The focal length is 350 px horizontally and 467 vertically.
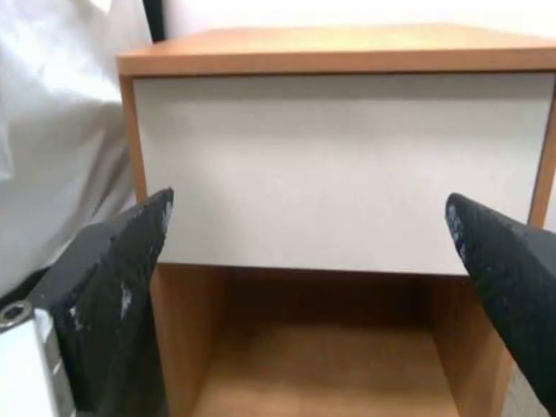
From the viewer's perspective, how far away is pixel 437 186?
314 millimetres

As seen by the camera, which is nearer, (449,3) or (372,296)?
(449,3)

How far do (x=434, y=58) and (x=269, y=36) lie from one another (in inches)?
8.43

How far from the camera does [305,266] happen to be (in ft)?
1.167

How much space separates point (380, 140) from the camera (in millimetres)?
306

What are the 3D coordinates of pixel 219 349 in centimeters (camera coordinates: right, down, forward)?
(-9.6, 17.5, 58.6)

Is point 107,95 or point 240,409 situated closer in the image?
point 107,95

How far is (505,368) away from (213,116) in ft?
1.177

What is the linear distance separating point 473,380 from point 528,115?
26.1 centimetres

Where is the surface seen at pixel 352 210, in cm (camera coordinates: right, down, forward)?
(7.0, 0.1, 33.1)

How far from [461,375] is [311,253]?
0.274 meters

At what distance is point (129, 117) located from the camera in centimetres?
32.7

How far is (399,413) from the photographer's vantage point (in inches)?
19.01

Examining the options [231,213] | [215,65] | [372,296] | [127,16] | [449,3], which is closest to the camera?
[215,65]

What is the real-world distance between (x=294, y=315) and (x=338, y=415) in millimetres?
173

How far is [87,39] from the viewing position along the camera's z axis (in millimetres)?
379

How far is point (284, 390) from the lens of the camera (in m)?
0.523

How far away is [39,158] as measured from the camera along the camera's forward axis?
0.993 feet

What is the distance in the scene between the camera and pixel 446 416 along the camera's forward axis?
18.65 inches

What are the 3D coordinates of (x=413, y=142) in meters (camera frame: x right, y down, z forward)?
(0.119, -0.043, 0.303)

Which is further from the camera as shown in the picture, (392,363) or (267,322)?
(267,322)

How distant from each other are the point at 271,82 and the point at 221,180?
3.40 inches

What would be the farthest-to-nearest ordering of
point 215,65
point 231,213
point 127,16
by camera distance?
point 127,16, point 231,213, point 215,65
